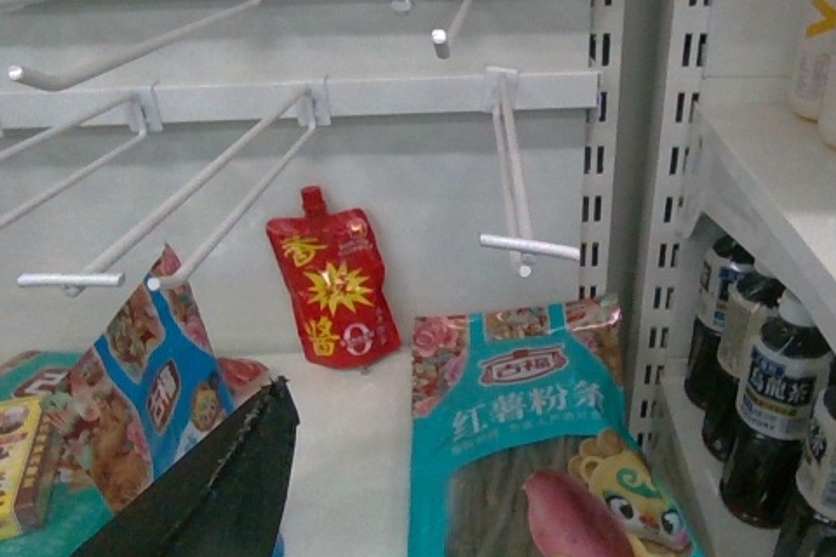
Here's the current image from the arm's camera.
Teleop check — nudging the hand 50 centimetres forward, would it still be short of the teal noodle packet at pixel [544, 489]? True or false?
False.

